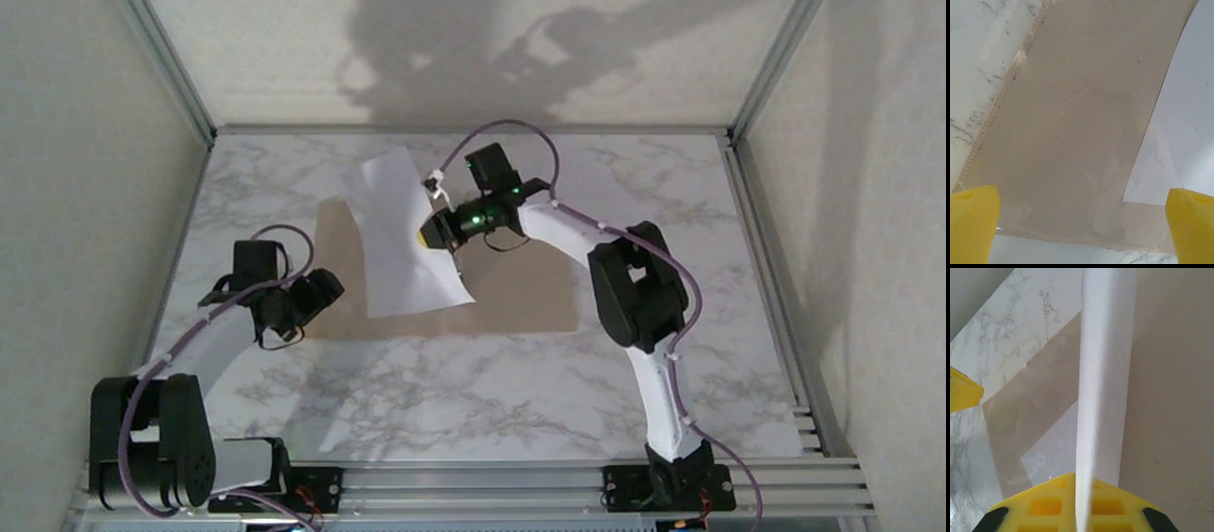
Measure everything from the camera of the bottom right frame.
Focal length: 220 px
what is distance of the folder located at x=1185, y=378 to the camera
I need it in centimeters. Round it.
It's about 18 cm away.

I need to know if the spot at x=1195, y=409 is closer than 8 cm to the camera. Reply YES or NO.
NO

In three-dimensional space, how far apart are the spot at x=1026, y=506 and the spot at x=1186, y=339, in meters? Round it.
That's roughly 0.18 m.

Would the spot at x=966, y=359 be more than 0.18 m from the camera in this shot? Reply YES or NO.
YES

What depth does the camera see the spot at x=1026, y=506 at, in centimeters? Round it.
About 7 cm.

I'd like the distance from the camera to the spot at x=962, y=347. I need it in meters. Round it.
0.45 m.

